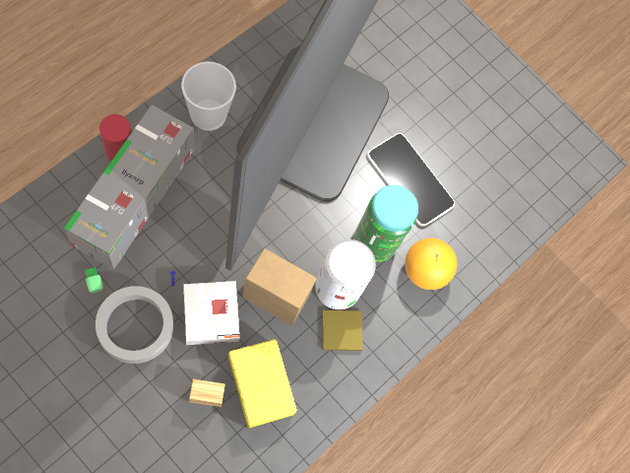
Which is further off, point <131, 185> or the monitor at <294, 113>? point <131, 185>
Distance from the cup at <209, 93> to the box at <278, 287>? approximately 0.341 m
In three-dimensional space, how far apart are the monitor at <294, 113> and the can at <345, 274>? approximately 0.229 m
Does the can at <345, 274> sit beyond the 0.6 m mark from the camera? yes
